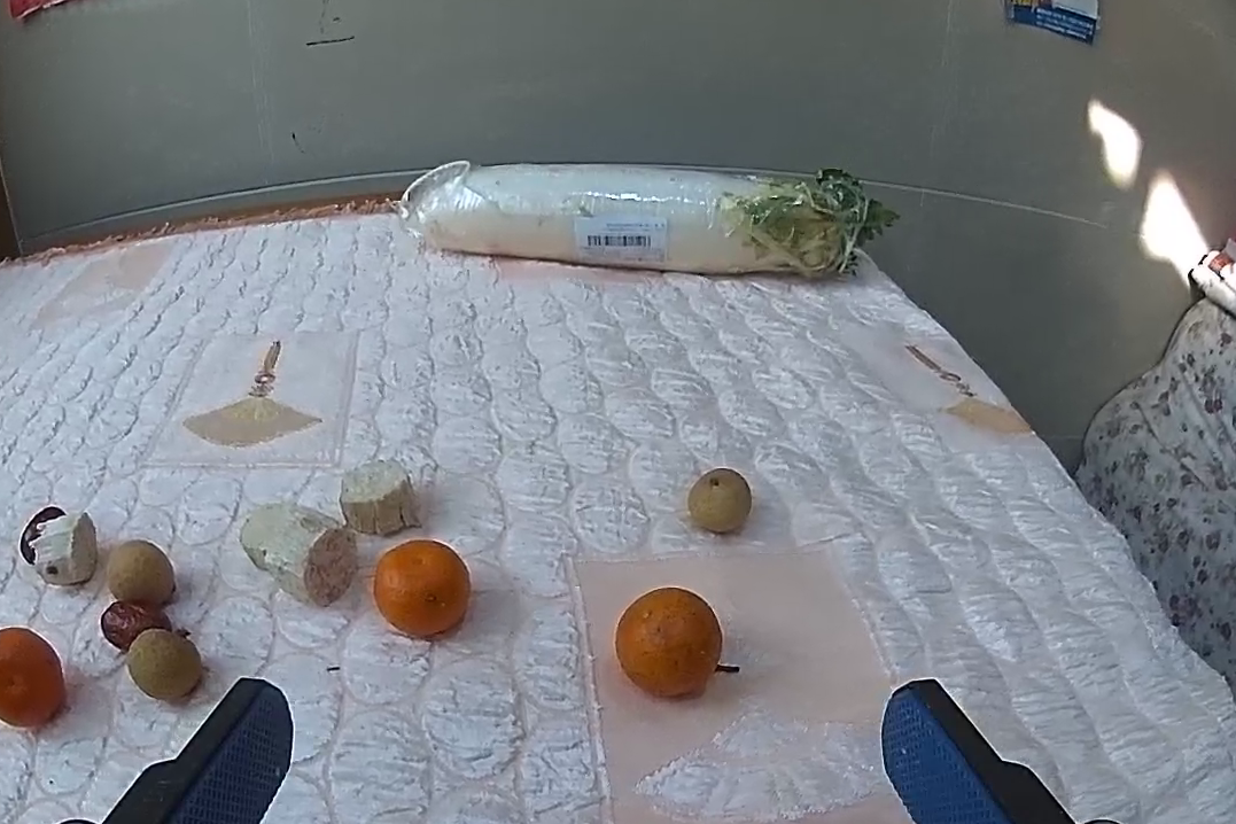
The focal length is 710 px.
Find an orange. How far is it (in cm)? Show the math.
Position in the image: (420, 581)
Endpoints: (373, 588), (471, 588)
Apparent size = 471 - 373 = 98 px
Actual size ≈ 3.2 cm
Depth = focal length × actual size / apparent size = 710 × 3.2 / 98 = 23.2 cm
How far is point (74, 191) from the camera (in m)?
0.641
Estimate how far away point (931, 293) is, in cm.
85.0
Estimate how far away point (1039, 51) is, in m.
0.631
